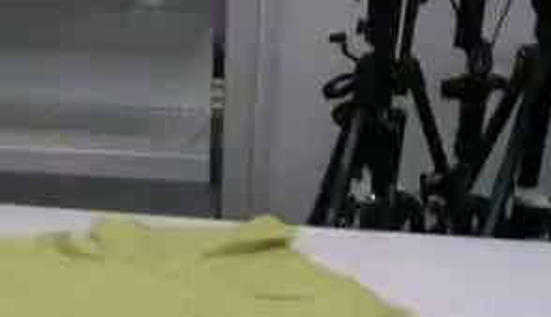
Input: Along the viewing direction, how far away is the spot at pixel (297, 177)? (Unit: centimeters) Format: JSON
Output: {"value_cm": 145.3}
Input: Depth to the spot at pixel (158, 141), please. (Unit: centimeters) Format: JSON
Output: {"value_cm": 106.3}
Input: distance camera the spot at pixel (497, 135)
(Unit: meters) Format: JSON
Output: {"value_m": 1.081}
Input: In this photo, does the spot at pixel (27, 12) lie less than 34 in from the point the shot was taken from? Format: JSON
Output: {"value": false}
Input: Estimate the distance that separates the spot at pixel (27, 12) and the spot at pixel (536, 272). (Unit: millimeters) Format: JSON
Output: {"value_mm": 1173}
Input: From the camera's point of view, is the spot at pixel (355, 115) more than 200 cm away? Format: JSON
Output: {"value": false}
